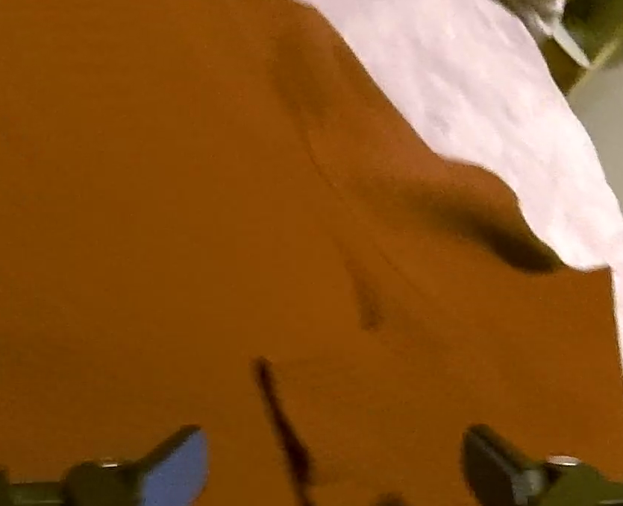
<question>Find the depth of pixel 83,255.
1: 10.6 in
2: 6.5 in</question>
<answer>2</answer>
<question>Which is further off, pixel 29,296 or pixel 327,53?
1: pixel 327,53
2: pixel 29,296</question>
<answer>1</answer>
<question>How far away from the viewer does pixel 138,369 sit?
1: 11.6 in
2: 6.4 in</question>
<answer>2</answer>
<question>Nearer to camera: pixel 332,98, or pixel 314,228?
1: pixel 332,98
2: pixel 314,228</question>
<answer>2</answer>
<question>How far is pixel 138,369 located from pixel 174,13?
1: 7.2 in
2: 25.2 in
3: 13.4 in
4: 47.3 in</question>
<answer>1</answer>
